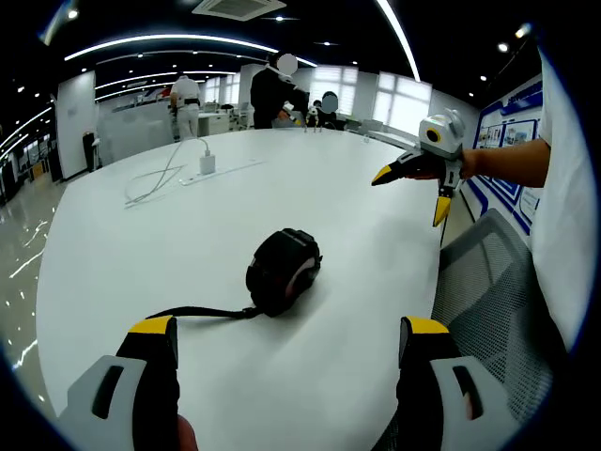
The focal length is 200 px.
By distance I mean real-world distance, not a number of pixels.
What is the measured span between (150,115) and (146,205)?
0.798 m

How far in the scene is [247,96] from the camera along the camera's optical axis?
5.074 meters

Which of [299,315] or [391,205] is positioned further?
[391,205]

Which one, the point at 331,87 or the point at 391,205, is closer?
the point at 391,205

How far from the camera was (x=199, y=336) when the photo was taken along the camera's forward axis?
173 millimetres

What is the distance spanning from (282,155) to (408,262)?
1.988 ft

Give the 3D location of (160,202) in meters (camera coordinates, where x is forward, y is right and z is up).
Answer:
(0.377, -0.309, 0.059)

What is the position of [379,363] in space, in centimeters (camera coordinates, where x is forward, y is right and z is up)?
(17.2, 9.5, -15.3)

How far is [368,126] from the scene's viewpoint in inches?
151.37

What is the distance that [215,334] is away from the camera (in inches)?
7.06

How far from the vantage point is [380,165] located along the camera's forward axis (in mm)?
849

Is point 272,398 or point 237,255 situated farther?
point 237,255

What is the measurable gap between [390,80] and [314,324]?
6.027 metres

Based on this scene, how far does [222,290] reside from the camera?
0.231 metres

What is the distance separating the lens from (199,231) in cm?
31.7

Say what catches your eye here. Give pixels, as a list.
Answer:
- blue wall boards (507,122)

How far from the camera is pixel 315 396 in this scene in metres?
0.140

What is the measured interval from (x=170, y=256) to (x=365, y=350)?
0.299 meters
